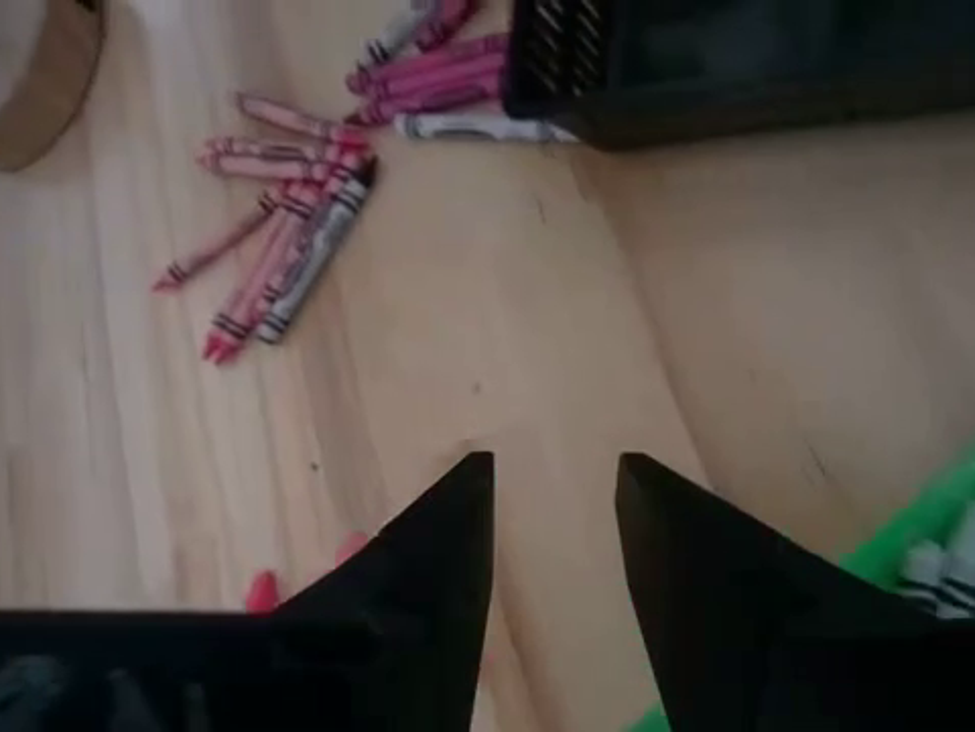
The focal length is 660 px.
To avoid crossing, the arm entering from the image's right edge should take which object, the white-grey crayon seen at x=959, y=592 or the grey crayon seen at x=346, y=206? the white-grey crayon
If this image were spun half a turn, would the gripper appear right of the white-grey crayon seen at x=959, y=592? yes
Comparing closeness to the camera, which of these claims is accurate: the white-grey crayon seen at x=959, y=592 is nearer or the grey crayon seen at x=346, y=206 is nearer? the white-grey crayon is nearer
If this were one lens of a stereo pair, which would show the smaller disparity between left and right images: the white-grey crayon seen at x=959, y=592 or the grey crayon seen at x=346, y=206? the grey crayon
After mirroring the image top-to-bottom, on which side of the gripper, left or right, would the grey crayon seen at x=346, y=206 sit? left
